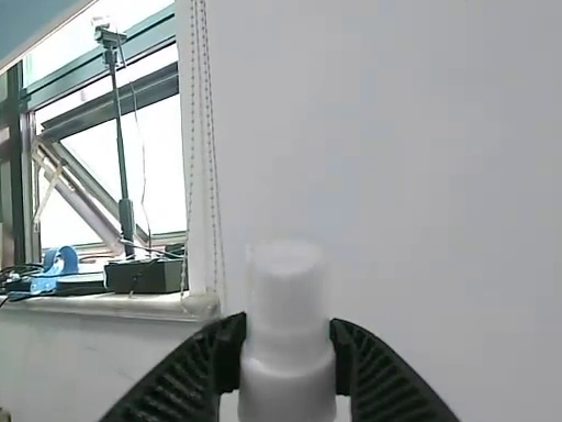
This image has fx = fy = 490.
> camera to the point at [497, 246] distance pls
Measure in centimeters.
The point at [497, 246] sits about 47.7cm away.
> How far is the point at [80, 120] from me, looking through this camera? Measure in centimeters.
The depth is 103.5cm.
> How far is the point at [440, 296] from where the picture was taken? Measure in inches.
Roughly 20.3in.
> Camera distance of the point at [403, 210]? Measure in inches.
21.0in.
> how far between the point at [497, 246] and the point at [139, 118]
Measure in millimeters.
Straight line: 712mm.
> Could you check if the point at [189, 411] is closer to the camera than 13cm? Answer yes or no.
Yes.
